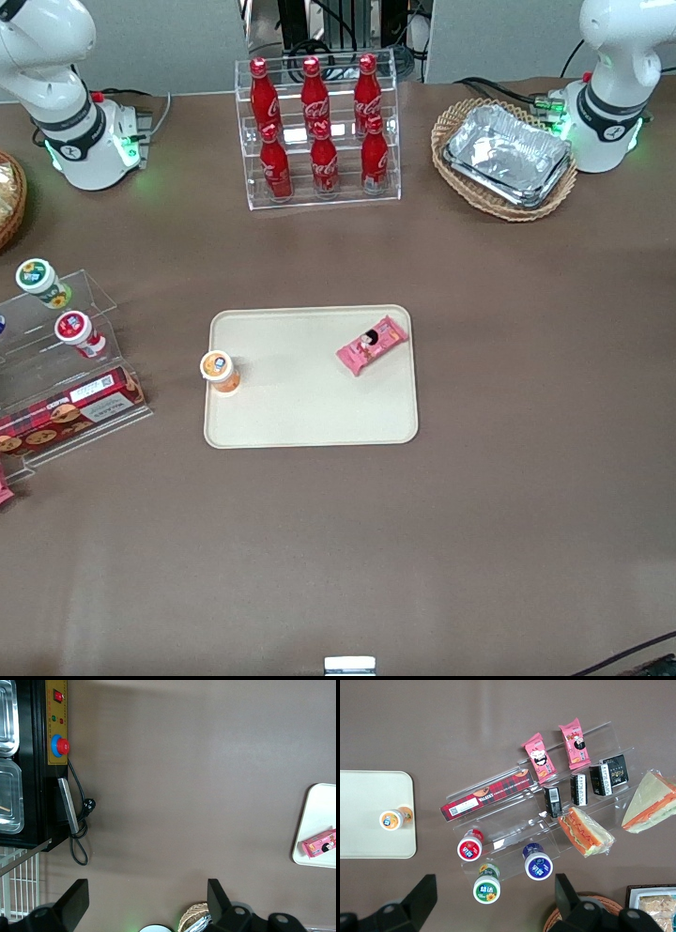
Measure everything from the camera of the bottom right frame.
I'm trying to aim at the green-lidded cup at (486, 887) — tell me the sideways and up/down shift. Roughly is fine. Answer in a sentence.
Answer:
To aim the arm at the green-lidded cup at (486, 887), jog it 4 cm to the left and 14 cm down.
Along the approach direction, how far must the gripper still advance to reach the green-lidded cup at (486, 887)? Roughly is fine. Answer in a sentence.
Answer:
In the gripper's forward direction, the gap from the tips to the green-lidded cup at (486, 887) measures 23 cm.
